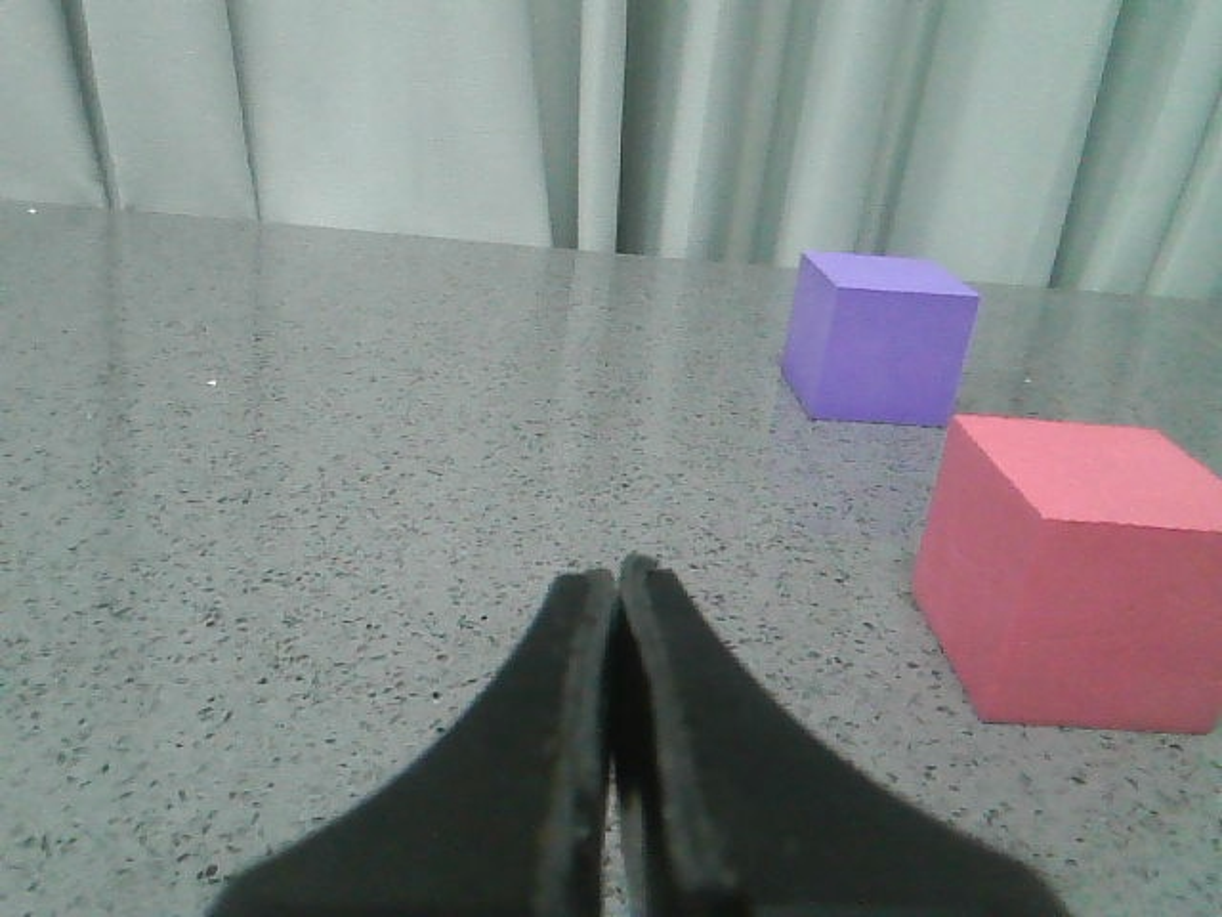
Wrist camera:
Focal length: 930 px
Is `depth(the purple cube seen at 881,325) - depth(the pink-red cube seen at 1066,583)` positive or negative?
positive
If we cropped this photo down to only its left half, would the purple cube seen at 881,325 still be in it?
no
Which direction should the purple cube seen at 881,325 be pushed, toward the camera or away from the camera, so it ends up the same distance from the lens as the pink-red cube seen at 1066,583?
toward the camera
